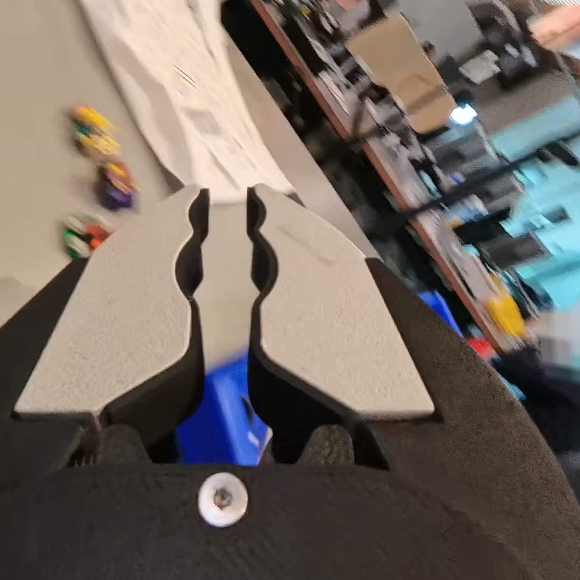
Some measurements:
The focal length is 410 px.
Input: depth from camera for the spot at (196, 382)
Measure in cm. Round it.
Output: Maybe 8 cm.
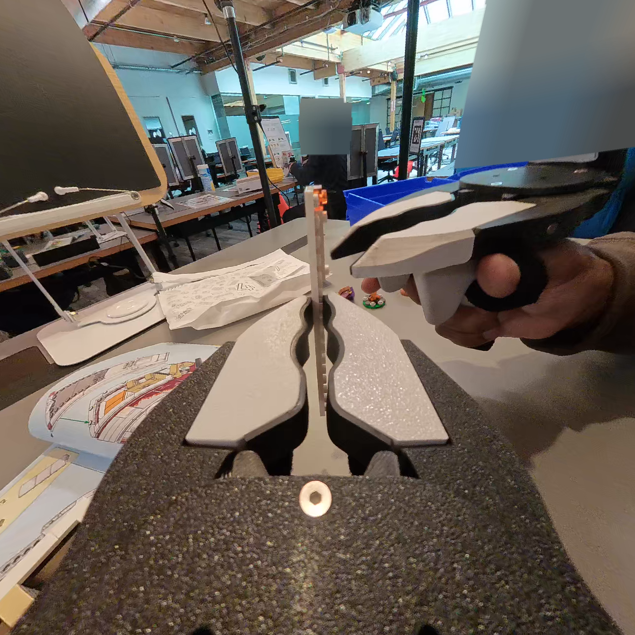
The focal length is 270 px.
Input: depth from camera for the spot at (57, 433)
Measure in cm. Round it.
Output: Maybe 22 cm.
